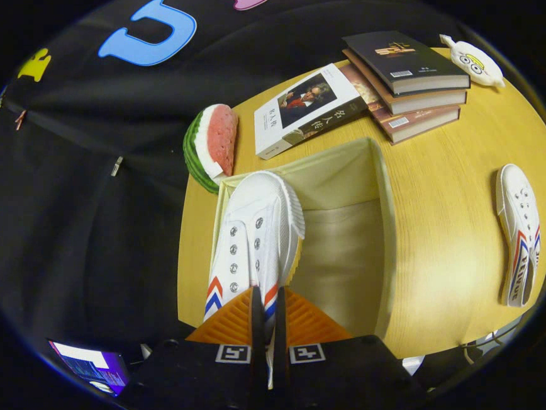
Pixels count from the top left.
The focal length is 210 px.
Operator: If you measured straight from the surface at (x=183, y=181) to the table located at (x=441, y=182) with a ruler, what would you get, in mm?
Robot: 1127 mm.
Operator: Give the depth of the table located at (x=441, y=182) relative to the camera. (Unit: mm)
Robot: 242 mm.
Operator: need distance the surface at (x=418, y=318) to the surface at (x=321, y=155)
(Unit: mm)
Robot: 295 mm.
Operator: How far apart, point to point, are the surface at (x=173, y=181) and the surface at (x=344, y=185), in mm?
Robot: 1043 mm.
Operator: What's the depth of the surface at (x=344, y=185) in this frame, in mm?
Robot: 245 mm.
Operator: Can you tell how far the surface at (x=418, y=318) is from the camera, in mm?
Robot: 198 mm.
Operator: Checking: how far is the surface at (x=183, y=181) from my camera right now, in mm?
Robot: 1068 mm.
